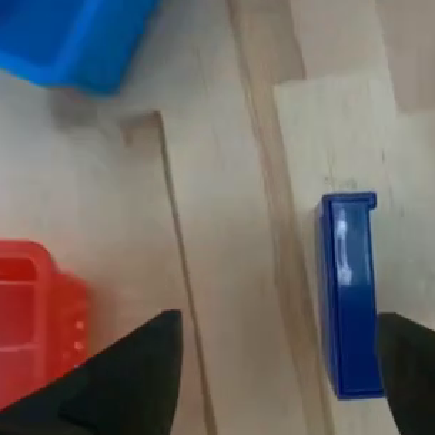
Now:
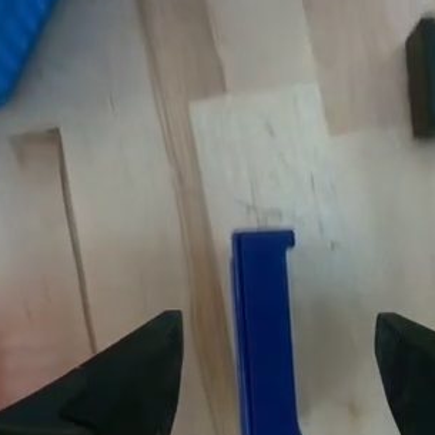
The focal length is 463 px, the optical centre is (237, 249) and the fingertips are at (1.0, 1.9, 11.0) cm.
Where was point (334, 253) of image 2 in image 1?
[403, 219]
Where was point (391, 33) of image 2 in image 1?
out of view
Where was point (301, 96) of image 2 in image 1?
[373, 79]
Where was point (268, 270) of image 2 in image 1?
[354, 229]
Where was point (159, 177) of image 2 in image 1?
[246, 154]
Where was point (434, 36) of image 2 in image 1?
out of view
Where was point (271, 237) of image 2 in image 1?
[356, 199]
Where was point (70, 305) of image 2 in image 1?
[169, 265]
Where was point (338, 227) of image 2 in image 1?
[407, 196]
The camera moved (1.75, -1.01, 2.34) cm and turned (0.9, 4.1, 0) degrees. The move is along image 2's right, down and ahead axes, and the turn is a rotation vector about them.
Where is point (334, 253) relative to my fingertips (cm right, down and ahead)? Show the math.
Match in image 1: (403, 219)
Lens distortion: small
With the camera's turn undone = (403, 219) rotated by (-0.9, -4.1, 0) degrees = (366, 227)
Disparity in x = 366 − 334 = 32 px
Pixels from centre = 366 − 237 = 129 px
Depth = (focal length × move right − pixels from centre × move ahead) / disparity = (463 × 1.75 − 129 × 2.34) / 32 = (810.25 − 301.86) / 32 = 508.39 / 32 = 15.9 cm
Right of the camera = (x − centre x) × depth / focal length = (334 − 237) × 15.9 / 463 = 3.3 cm
Down from the camera = (y − centre y) × depth / focal length = (253 − 249) × 15.9 / 463 = 0.1 cm
Offset = (right, down, depth) − fingertips = (3.3, 0.1, 15.9) − (1.0, 1.9, 11.0) = (2.3, -1.8, 4.9) cm
Would the fingertips close on that exact spot? no
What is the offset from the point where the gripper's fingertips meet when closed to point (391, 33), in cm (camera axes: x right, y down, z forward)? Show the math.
Match in image 1: out of view, so can't triangulate
Depth ≈ 16.1 cm
Right of the camera = (x − centre x) × depth / focal length = (391 − 237) × 16.1 / 463 = 5.4 cm
Down from the camera = (y − centre y) × depth / focal length = (33 − 249) × 16.1 / 463 = -7.5 cm
Offset = (right, down, depth) − fingertips = (5.4, -7.5, 16.1) − (1.0, 1.9, 11.0) = (4.4, -9.4, 5.1) cm
Would the fingertips close on that exact spot? no
